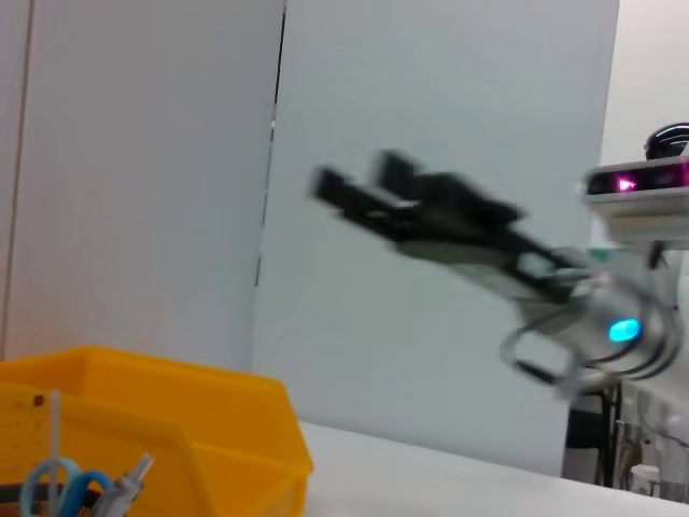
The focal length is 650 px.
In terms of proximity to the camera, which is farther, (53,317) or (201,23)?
(201,23)

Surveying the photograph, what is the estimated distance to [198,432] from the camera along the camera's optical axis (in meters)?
0.53

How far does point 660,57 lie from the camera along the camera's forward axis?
2.31 meters

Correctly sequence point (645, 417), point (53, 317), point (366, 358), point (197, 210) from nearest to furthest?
point (53, 317) → point (197, 210) → point (366, 358) → point (645, 417)

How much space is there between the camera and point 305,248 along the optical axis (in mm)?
842

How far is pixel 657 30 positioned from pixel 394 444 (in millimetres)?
2114

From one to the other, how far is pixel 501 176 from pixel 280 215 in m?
0.28

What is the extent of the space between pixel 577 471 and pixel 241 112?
5.957ft

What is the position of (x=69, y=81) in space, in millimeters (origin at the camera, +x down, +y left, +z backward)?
(-139, 206, -510)

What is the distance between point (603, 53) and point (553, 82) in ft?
0.20

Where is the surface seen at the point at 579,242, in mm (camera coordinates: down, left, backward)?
(-21, -274, -747)

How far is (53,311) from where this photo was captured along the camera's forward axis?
1.734ft

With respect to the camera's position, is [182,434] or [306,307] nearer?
[182,434]

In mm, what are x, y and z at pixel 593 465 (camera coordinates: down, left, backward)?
(650, -813, -2101)

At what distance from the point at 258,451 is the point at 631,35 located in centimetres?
231.7

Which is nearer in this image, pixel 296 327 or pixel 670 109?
pixel 296 327

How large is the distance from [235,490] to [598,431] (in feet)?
5.98

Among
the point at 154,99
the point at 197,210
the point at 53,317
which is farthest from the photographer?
the point at 197,210

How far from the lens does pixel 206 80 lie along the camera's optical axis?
0.69 meters

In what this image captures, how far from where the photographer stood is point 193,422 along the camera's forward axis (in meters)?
0.53

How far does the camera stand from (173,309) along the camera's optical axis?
69.1 cm

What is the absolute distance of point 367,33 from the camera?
81.0 cm

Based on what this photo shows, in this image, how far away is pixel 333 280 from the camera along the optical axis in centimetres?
83.2
